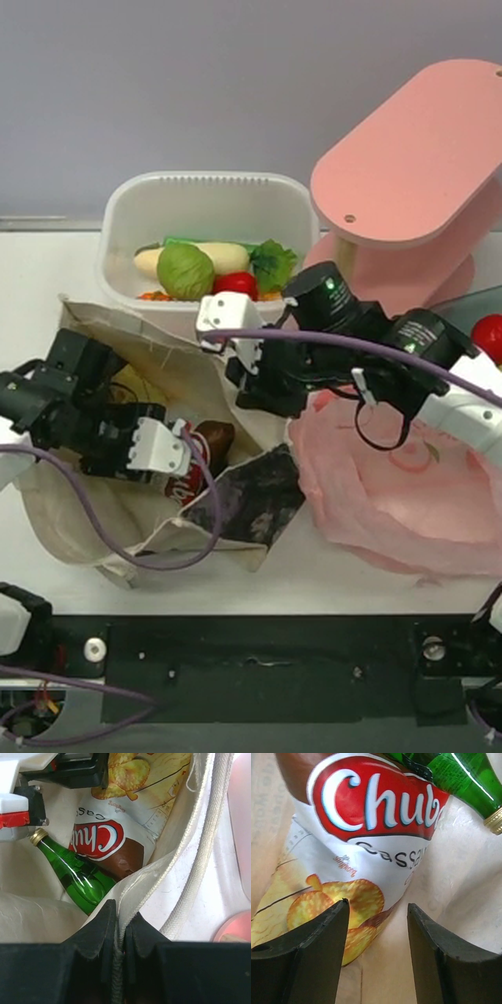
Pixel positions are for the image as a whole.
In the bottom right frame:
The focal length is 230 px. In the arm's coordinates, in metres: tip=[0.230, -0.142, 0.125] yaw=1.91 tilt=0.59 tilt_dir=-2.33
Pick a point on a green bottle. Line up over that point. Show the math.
Green bottle: pixel (463, 779)
Spot straight below the gripper: (388, 891)
Offset right in the picture: about 0.045 m
Offset up in the picture: about 0.080 m
Picture right, in the arm's axes = (cos(yaw), sin(yaw)) = (cos(1.91), sin(1.91)) = (-0.333, 0.943)
Picture up, in the arm's axes = (-sin(yaw), cos(yaw)) = (-0.943, -0.333)
Move = offset right * picture right + offset up * picture up = 0.045 * (-0.333, 0.943) + 0.080 * (-0.943, -0.333) = (-0.090, 0.016) m
New position = tip + move = (0.230, -0.142) + (-0.090, 0.016) = (0.140, -0.126) m
Distance to move = sqrt((-0.090)^2 + 0.016^2) = 0.091 m
Already lined up (within 0.02 m)? 0.091 >= 0.02, so no
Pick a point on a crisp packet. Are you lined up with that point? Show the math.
Crisp packet: pixel (363, 857)
Spot straight below the gripper: (388, 891)
Offset right in the picture: about -0.016 m
Offset up in the picture: about 0.027 m
Picture right, in the arm's axes = (cos(yaw), sin(yaw)) = (cos(1.91), sin(1.91)) = (-0.333, 0.943)
Picture up, in the arm's axes = (-sin(yaw), cos(yaw)) = (-0.943, -0.333)
Move = offset right * picture right + offset up * picture up = -0.016 * (-0.333, 0.943) + 0.027 * (-0.943, -0.333) = (-0.020, -0.024) m
New position = tip + move = (0.230, -0.142) + (-0.020, -0.024) = (0.210, -0.166) m
Distance to move = sqrt((-0.020)^2 + (-0.024)^2) = 0.031 m
Lined up (within 0.02 m)? 0.031 >= 0.02, so no
